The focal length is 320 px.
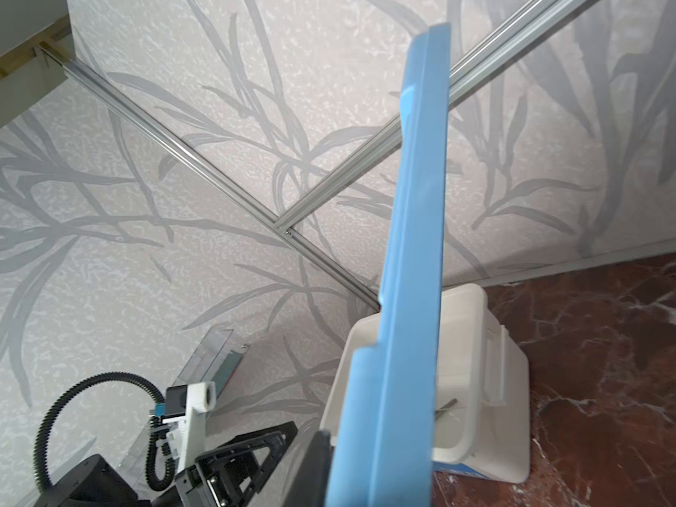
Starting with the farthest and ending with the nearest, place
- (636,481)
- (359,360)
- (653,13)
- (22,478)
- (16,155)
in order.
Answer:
1. (16,155)
2. (22,478)
3. (636,481)
4. (653,13)
5. (359,360)

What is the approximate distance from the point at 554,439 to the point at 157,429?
0.51 metres

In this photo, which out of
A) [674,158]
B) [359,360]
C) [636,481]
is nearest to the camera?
[359,360]

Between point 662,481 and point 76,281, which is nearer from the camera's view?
point 662,481

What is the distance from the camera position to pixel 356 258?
0.92 metres

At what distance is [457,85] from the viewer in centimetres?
41.4

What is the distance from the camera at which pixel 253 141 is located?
0.72 m

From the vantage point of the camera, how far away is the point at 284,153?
70.8 cm

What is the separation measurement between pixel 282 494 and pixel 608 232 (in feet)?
2.86

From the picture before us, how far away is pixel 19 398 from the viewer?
606 millimetres

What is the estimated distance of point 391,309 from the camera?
0.229 feet

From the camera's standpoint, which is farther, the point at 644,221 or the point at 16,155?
the point at 16,155

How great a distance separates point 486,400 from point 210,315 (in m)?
0.65

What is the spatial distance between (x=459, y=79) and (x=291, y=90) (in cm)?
29.8

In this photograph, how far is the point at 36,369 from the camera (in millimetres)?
625

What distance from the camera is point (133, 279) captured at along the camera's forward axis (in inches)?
28.99

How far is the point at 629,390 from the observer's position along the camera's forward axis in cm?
39.5

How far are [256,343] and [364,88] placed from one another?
24.30 inches

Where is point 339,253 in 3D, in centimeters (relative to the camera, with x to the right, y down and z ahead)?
(0.6, 0.2, 93.7)

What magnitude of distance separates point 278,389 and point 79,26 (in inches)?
33.29

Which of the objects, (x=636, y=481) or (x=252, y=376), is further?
(x=252, y=376)

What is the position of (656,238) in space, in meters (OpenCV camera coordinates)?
(0.501, -0.022, 0.484)

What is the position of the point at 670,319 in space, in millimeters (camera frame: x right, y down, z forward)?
(439, 82, 403)
